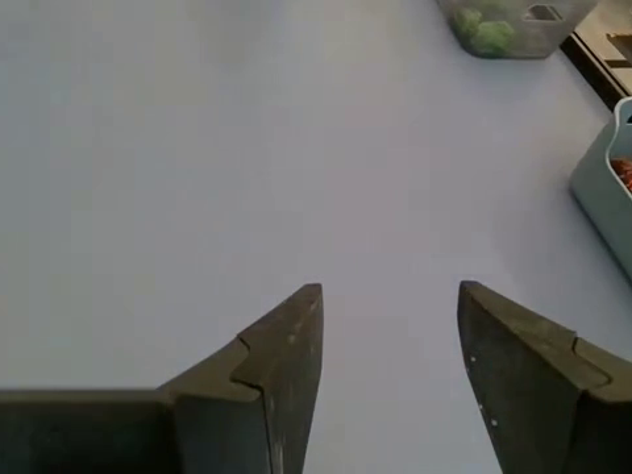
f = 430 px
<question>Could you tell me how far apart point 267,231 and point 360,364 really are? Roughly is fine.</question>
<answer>4 inches.</answer>
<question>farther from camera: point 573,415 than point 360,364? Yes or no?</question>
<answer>No.</answer>
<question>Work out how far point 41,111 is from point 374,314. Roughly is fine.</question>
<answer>11 inches.</answer>
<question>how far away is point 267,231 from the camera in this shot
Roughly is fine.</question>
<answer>12 inches.</answer>
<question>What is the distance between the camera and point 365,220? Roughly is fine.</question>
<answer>12 inches.</answer>
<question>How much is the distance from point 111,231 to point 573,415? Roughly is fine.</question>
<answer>11 inches.</answer>
